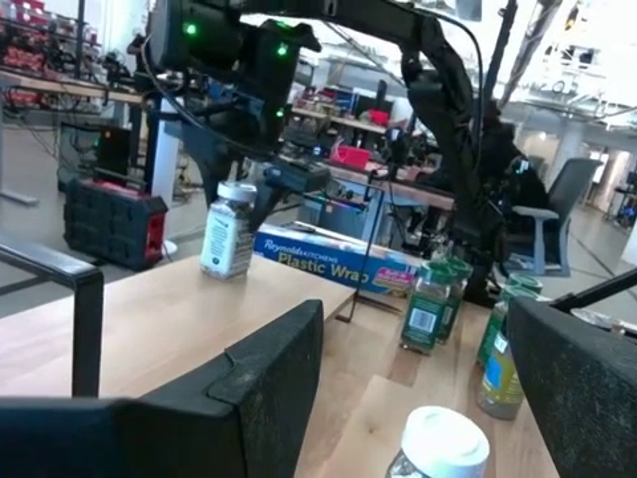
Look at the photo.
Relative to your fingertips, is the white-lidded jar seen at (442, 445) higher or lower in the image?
Lower.
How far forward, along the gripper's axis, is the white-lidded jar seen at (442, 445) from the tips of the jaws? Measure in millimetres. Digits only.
72
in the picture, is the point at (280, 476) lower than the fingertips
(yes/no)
Yes.
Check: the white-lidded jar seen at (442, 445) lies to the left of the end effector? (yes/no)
No.
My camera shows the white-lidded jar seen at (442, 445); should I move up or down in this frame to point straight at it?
down
